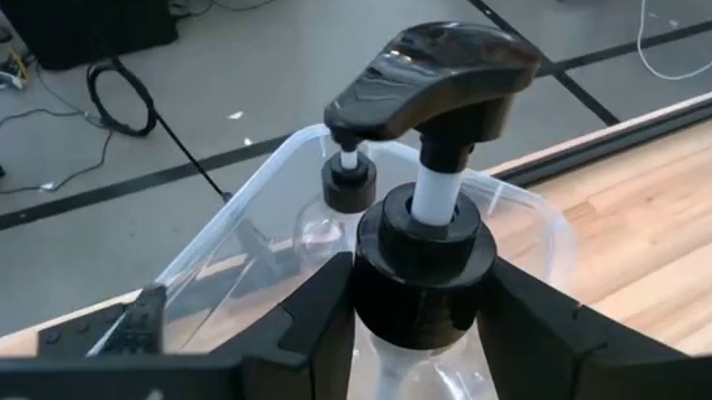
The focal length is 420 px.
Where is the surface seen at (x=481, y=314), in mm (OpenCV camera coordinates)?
(28, 26, 94)

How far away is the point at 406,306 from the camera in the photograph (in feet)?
0.285

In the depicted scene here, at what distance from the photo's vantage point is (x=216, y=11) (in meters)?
2.321

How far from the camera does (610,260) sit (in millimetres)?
387

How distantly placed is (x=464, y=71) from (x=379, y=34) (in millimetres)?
2260

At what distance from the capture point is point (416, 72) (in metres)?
0.069

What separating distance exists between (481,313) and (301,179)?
21.9 centimetres

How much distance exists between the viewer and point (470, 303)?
3.52 inches

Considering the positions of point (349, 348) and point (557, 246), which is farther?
point (557, 246)

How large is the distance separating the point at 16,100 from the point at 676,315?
236.9 centimetres

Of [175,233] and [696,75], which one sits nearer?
[175,233]

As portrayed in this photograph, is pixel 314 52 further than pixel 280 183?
Yes

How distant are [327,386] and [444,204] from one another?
4.0 cm

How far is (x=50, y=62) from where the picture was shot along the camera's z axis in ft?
6.394

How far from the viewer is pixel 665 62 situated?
2.020m

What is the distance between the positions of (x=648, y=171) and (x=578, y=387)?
0.501m

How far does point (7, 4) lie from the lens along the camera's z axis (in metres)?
1.739

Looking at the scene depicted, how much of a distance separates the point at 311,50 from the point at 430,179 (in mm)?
2146

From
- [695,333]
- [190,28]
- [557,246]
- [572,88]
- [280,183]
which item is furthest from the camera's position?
[190,28]

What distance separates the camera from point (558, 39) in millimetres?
2146

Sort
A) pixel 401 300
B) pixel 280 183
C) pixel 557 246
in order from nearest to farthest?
pixel 401 300
pixel 557 246
pixel 280 183

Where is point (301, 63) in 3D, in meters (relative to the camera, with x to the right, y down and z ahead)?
(-0.257, -0.646, 2.018)

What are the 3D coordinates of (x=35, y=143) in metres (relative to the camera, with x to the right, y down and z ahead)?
(-1.252, -0.223, 1.715)
